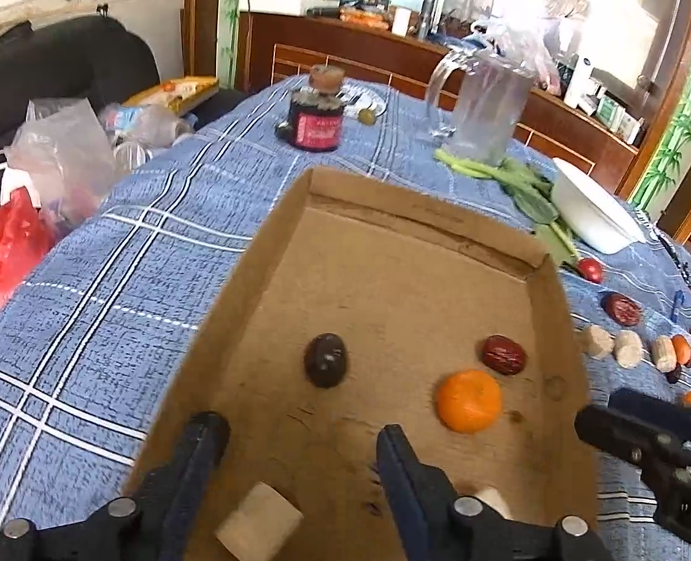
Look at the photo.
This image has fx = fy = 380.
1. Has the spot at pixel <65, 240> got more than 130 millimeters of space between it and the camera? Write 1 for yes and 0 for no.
1
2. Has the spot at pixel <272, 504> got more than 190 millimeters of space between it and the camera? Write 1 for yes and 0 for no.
0
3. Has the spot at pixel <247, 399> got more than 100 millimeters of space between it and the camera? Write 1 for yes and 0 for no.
1
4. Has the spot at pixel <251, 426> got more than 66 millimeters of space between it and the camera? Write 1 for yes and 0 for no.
1
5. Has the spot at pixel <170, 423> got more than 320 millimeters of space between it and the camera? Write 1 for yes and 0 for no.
0
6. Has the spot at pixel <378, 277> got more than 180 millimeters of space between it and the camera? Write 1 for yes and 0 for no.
1
